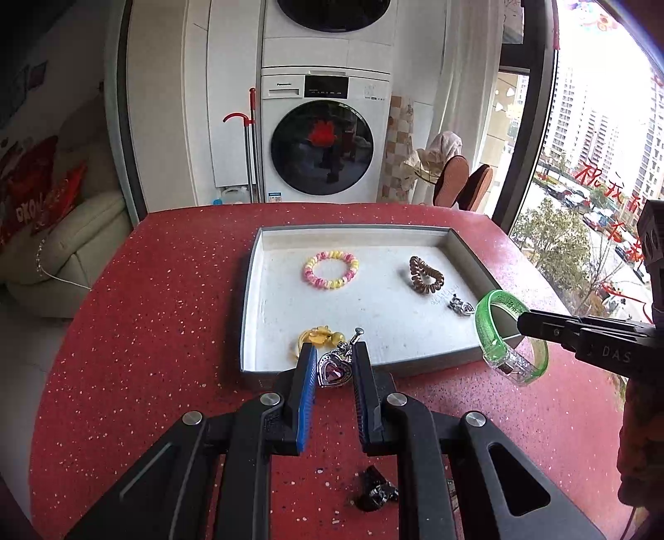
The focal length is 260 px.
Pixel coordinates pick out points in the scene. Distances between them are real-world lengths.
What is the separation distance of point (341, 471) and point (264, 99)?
1.259 m

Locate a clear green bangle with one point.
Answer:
(483, 326)

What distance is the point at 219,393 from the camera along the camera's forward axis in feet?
0.640

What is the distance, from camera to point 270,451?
0.063m

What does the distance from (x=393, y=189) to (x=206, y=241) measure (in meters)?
1.208

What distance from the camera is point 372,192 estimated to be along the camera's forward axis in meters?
1.313

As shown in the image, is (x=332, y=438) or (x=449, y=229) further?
(x=449, y=229)

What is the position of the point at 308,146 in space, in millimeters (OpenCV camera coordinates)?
(-122, -652, 1082)

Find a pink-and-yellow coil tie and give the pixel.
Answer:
[309,266]

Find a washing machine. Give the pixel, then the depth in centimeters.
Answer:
(324, 145), 108.8 centimeters

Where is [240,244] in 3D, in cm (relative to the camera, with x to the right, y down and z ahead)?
(-14.0, -5.9, 35.9)

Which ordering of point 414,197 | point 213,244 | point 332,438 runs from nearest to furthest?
point 332,438, point 213,244, point 414,197

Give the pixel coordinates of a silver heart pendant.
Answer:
(333, 372)

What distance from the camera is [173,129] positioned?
69.0cm

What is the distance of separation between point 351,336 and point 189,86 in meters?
1.048

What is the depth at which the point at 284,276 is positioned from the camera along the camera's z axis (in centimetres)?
30.7

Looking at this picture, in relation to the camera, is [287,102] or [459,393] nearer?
[459,393]

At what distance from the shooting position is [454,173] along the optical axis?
0.813 m

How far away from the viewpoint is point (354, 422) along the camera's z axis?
188 mm

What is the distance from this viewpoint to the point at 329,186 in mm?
1239

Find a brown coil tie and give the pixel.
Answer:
[431, 285]

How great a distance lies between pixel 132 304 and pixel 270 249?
20.9cm

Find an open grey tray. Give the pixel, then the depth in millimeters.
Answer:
(248, 290), 244 millimeters
